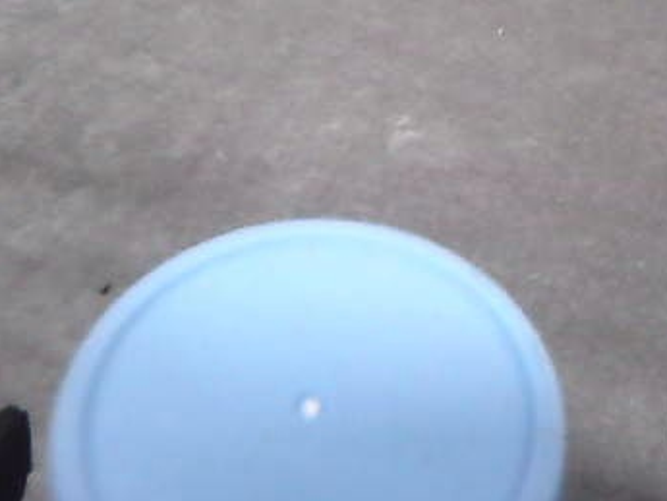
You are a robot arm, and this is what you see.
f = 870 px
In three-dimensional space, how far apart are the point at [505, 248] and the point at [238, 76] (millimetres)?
123 mm
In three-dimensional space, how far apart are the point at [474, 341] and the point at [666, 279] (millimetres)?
168 mm
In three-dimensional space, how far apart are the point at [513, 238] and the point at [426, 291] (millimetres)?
161 mm
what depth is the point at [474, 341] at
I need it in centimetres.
10.2 cm
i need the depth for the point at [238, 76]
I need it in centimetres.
32.1 cm
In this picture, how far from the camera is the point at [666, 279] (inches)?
9.8 in
